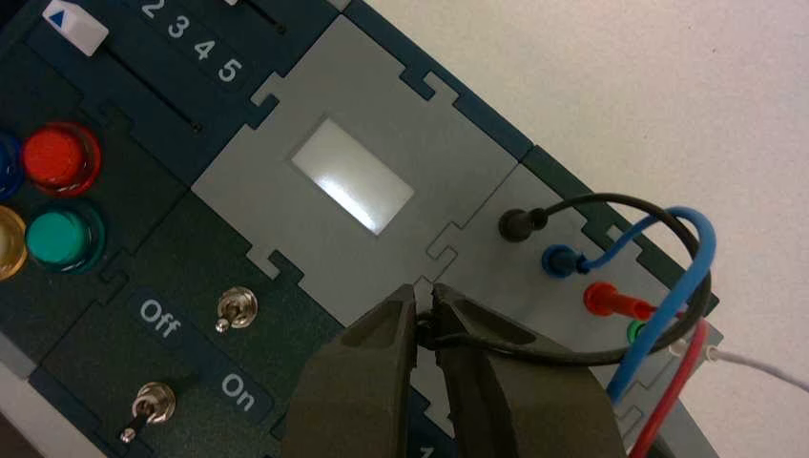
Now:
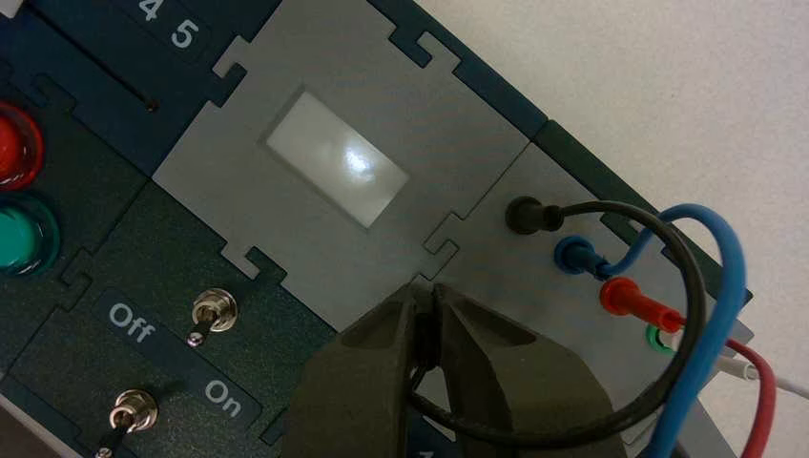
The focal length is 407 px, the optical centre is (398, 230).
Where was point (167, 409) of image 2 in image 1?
[185, 402]
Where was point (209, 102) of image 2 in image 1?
[245, 125]
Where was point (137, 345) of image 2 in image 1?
[163, 340]
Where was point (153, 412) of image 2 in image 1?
[171, 405]
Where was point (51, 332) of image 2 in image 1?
[86, 326]
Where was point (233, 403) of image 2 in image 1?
[247, 397]
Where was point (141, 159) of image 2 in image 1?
[183, 172]
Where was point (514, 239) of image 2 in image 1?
[506, 246]
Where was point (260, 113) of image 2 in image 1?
[289, 135]
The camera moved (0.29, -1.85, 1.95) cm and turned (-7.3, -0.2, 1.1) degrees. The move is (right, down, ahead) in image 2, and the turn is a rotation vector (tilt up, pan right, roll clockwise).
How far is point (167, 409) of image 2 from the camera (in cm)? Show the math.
Same point in image 1: (185, 402)
Lens distortion: small
With the camera's turn undone = (185, 402) rotated by (7.3, 0.2, -1.1) degrees = (199, 347)
Parallax in y = 347 - 409 = -62 px
Pixels from centre = 347 - 230 = 117 px
Depth = (focal length * move down - pixels from centre * move ahead) / parallax = (407 * (-1.85) - 117 * 1.95) / (-62) = (-752.95 - 228.15) / (-62) = -981.1 / (-62) = 15.8 cm
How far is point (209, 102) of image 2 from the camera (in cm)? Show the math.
Same point in image 1: (245, 125)
Lens distortion: small
With the camera's turn undone = (245, 125) rotated by (7.3, 0.2, -1.1) degrees = (238, 71)
Parallax in y = 71 - 102 = -31 px
Pixels from centre = 71 - 230 = -159 px
Depth = (focal length * move down - pixels from centre * move ahead) / parallax = (407 * (-1.85) - (-159) * 1.95) / (-31) = (-752.95 - (-310.05)) / (-31) = -442.9 / (-31) = 14.3 cm
